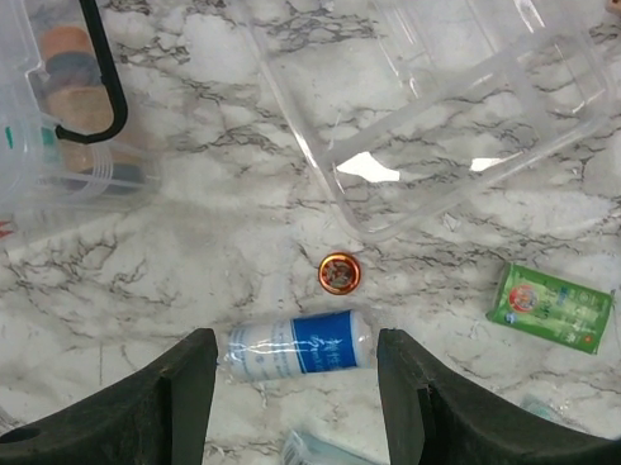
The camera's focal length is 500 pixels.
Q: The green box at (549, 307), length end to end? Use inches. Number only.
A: 2.2
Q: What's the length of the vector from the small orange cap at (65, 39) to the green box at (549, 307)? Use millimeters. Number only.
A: 317
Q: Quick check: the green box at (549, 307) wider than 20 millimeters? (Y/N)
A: Y.
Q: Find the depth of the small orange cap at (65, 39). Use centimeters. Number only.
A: 29.4
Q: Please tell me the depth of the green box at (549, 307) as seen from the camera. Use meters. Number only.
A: 0.264
